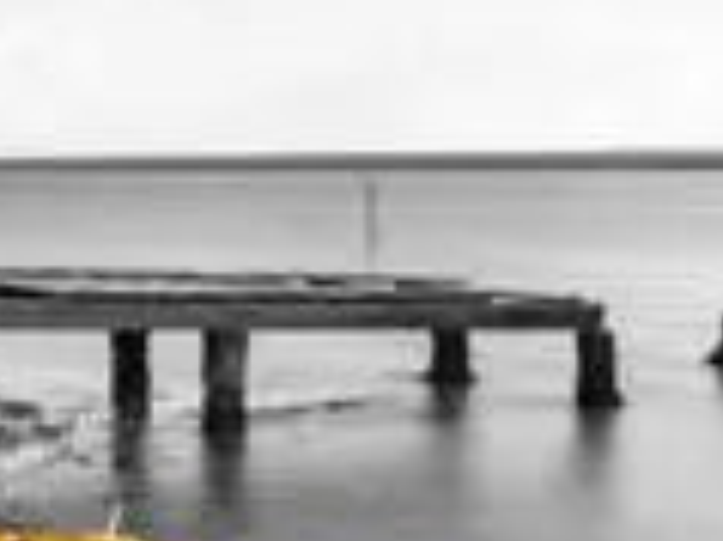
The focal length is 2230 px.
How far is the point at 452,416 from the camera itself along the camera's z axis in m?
29.2

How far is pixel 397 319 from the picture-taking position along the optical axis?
2584cm

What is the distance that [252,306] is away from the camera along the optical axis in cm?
2465

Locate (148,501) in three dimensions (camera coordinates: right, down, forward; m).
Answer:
(-2.10, 2.27, 21.80)

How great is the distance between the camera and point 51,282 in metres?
26.5

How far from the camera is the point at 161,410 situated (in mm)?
28532

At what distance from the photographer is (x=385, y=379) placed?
33.2 m

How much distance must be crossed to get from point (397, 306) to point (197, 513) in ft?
17.4

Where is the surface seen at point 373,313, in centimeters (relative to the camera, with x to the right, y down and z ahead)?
(11, 49, 2547)

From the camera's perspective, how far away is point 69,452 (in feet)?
79.9

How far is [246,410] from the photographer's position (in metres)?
27.6

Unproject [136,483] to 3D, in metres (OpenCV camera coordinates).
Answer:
(-2.32, 2.19, 22.78)

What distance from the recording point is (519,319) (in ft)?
88.7
